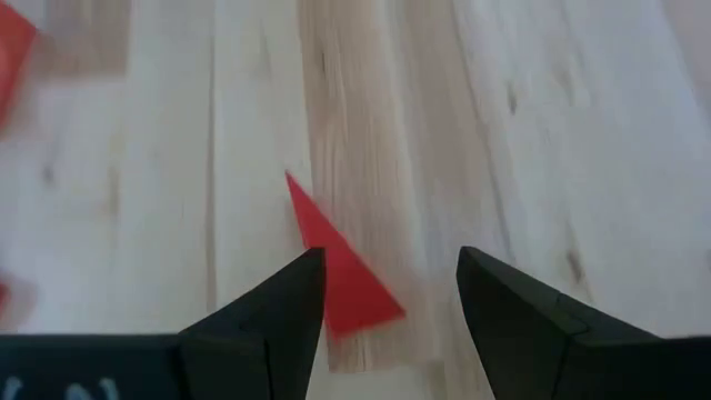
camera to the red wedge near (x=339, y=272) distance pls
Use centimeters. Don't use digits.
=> fourteen centimetres
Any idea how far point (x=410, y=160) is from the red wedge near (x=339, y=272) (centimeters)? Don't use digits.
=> six centimetres
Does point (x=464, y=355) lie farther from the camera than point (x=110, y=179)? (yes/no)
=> no
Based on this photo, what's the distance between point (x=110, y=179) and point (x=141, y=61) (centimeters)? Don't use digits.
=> six centimetres
